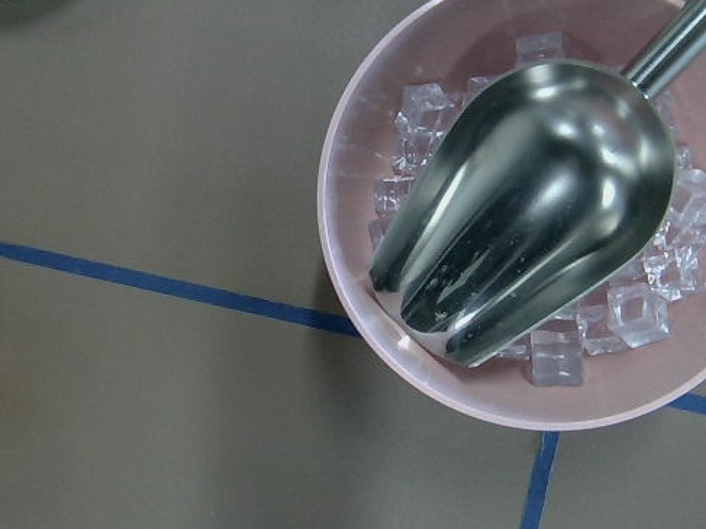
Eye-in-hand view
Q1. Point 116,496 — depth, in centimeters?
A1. It's roughly 39.6 centimeters from the lens.

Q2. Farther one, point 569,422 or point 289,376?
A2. The farther one is point 289,376.

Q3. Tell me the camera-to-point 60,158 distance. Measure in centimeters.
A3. Estimated at 40.7 centimeters.

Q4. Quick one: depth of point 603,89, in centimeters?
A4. Its depth is about 27.8 centimeters.

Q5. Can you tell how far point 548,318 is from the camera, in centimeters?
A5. Estimated at 30.6 centimeters.

